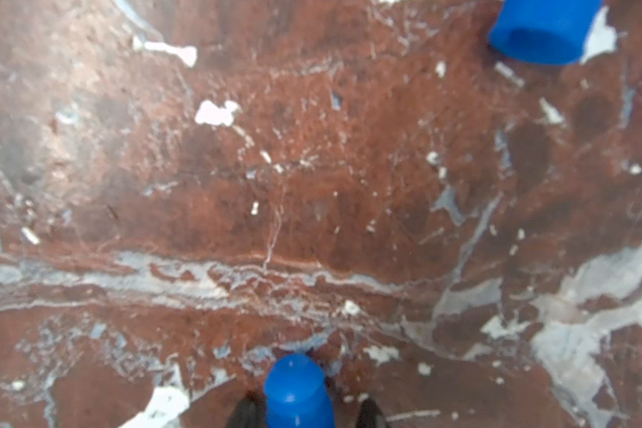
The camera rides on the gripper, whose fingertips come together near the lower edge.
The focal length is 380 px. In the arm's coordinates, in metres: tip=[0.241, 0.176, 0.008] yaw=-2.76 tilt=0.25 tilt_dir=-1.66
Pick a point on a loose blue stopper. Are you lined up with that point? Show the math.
Loose blue stopper: at (299, 424)
Where the gripper would land: (306, 416)
Error right in the image ~ -0.002 m
Error up in the image ~ 0.005 m (measured parallel to the ground, though from here the point appears below the landing spot)
Image right, in the arm's axes = (cos(yaw), sin(yaw)) = (cos(-2.76), sin(-2.76)) = (-0.928, -0.372)
Image up, in the arm's axes = (-sin(yaw), cos(yaw)) = (0.372, -0.928)
Move = error right * image right + error up * image up = -0.002 * (-0.928, -0.372) + 0.005 * (0.372, -0.928) = (0.004, -0.004) m
Goal = tip + move = (0.241, 0.176) + (0.004, -0.004) = (0.245, 0.172) m
Length of the move = sqrt(0.004**2 + (-0.004)**2) = 0.006 m
Lined up (within 0.02 m)? 0.006 < 0.02, so yes
